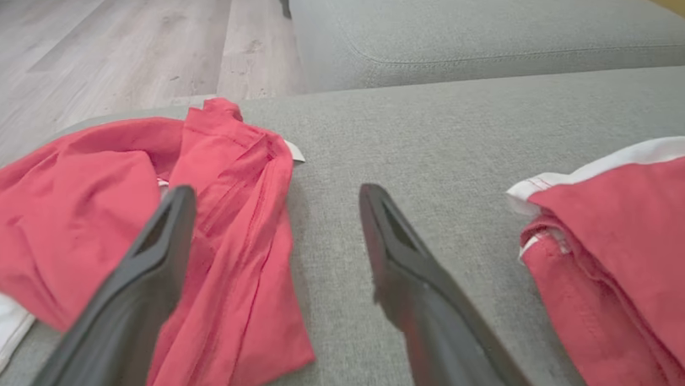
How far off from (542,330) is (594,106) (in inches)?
9.88

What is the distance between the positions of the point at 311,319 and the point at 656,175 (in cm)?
18.6

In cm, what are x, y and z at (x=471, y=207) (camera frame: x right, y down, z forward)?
(7.9, 0.8, 27.4)

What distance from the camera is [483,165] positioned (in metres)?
0.308

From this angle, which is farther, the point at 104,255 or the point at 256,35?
the point at 256,35

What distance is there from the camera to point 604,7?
0.672m

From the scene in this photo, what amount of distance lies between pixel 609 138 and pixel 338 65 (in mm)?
409

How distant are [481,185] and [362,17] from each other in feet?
1.603

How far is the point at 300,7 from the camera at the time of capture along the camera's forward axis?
42.34 inches

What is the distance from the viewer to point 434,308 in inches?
2.87

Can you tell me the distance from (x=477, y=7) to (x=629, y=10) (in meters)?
0.236

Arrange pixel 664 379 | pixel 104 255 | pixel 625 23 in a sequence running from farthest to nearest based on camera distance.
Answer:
pixel 625 23 → pixel 104 255 → pixel 664 379

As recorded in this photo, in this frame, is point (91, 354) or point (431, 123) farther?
point (431, 123)

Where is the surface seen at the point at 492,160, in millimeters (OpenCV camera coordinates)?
(106, -24, 313)

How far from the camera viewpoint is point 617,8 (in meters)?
0.678

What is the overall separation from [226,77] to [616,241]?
1264 millimetres

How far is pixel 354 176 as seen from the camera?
0.298 m

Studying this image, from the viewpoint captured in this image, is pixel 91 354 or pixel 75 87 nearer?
pixel 91 354

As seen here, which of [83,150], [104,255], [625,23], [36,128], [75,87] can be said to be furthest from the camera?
[75,87]

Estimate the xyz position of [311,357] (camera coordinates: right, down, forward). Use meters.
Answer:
(-0.014, 0.074, 0.190)

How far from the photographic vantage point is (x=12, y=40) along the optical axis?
1589 mm

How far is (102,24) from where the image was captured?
1719 mm

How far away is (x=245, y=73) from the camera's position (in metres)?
1.307
